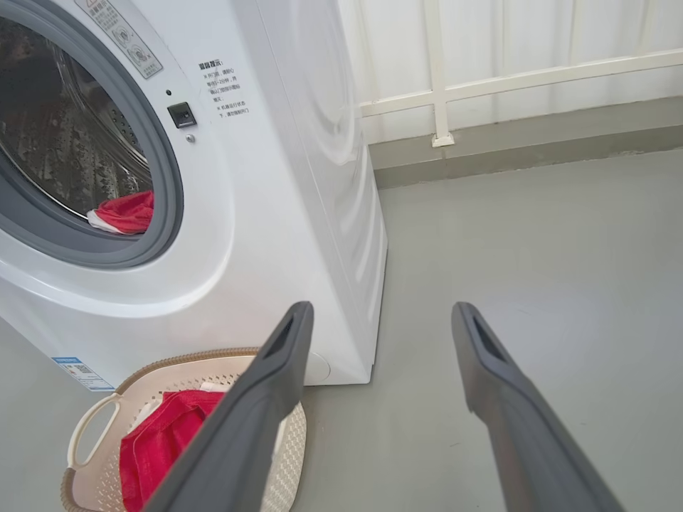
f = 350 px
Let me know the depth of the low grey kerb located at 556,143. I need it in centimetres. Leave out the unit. 94.6
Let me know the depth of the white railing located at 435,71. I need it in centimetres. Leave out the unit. 98.2
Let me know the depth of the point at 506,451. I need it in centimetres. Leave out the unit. 6.6
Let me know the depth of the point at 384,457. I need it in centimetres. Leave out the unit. 46.7
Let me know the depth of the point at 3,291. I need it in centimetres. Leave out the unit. 54.0
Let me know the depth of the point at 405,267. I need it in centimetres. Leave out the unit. 78.4
